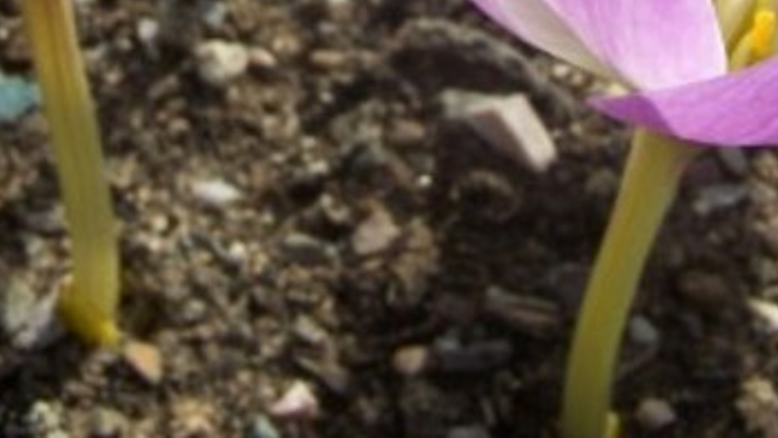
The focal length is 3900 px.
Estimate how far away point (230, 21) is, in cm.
46.0
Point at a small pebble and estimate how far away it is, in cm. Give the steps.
Pixel: (505, 125)
Endpoints: (443, 92), (556, 156)
Size in pixels = √((556 − 443)² + (156 − 92)²) = 130 px
Real size ≈ 1.5 cm
Depth = focal length × real size / size in pixels = 3900 × 1.5 / 130 = 45.0 cm
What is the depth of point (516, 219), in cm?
44.1
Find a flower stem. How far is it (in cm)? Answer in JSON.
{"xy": [70, 134], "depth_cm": 39.4}
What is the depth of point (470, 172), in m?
0.44
